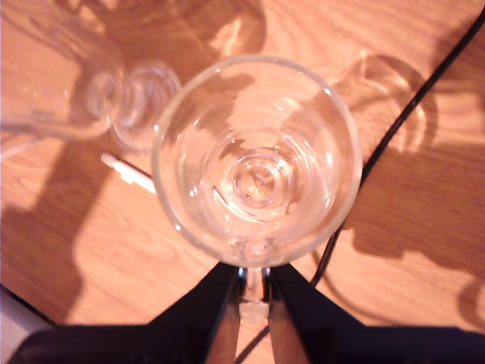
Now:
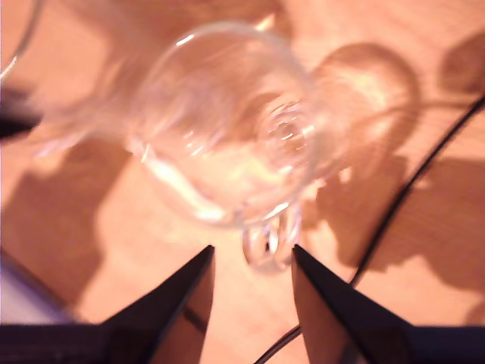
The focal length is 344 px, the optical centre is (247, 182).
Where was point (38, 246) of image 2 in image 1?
[25, 268]
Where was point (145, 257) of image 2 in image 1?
[128, 268]
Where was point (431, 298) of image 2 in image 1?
[392, 280]
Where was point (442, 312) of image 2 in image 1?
[402, 292]
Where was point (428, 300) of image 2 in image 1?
[389, 282]
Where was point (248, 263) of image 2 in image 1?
hidden
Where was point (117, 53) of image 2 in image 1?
[91, 78]
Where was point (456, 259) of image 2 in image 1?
[410, 242]
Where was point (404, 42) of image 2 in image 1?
[345, 51]
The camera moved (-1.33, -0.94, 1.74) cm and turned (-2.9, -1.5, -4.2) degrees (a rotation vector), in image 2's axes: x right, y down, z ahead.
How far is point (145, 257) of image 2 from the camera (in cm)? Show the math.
Same point in image 1: (128, 268)
Lens distortion: small
With the camera's turn undone = (128, 268) rotated by (2.9, 1.5, 4.2) degrees = (134, 241)
Shift in y = 241 - 257 = -16 px
Pixels from centre = 241 - 182 = 59 px
Depth = (focal length * move down - pixels from centre * move ahead) / shift = (344 * (-0.94) - 59 * 1.74) / (-16) = (-323.36 - 102.66) / (-16) = -426.02 / (-16) = 26.6 cm
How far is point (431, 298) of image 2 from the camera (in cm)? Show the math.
Same point in image 1: (392, 280)
Lens distortion: small
With the camera's turn undone = (392, 280) rotated by (2.9, 1.5, 4.2) degrees = (394, 273)
Shift in x = 394 - 431 = -37 px
Pixels from centre = 394 - 247 = 147 px
Depth = (focal length * move right - pixels from centre * move ahead) / shift = (344 * (-1.33) - 147 * 1.74) / (-37) = (-457.52 - 255.78) / (-37) = -713.3 / (-37) = 19.3 cm
